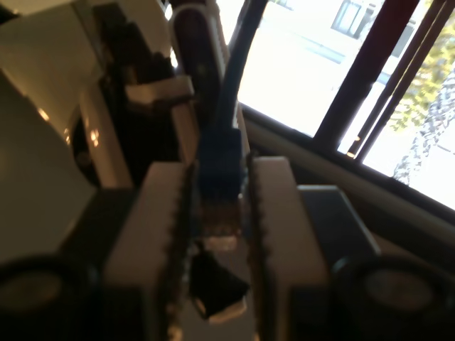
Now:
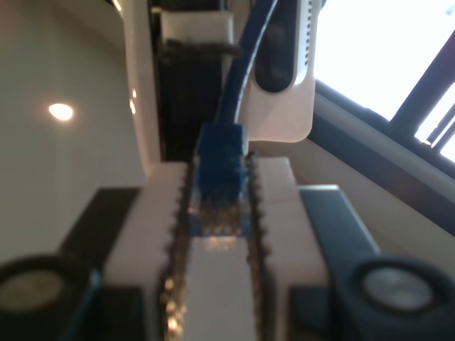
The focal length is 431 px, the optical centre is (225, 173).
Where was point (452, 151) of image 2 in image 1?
[373, 160]
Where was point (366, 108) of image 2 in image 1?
[293, 129]
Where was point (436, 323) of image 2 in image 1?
on the gripper
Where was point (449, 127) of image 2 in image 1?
[367, 138]
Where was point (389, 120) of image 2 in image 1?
[312, 137]
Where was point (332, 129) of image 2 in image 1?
[262, 150]
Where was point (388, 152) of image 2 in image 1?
[316, 167]
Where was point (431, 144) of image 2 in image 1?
[353, 156]
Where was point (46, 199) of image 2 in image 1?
out of view
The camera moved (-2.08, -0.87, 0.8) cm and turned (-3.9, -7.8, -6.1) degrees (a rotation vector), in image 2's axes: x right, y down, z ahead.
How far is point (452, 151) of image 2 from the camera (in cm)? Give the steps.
Same point in image 1: (373, 160)
Lens distortion: small
Without the rotation = (373, 160) rotated by (3.9, 7.8, 6.1) degrees = (445, 149)
Disparity in x = 445 - 452 = -7 px, too small to triangulate
Estimated depth ~ 187.8 cm
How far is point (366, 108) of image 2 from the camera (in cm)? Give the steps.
Same point in image 1: (293, 129)
Lens distortion: small
Without the rotation = (293, 129) rotated by (3.9, 7.8, 6.1) degrees = (362, 108)
Disparity in x = 362 - 366 = -4 px, too small to triangulate
Estimated depth ~ 188.1 cm
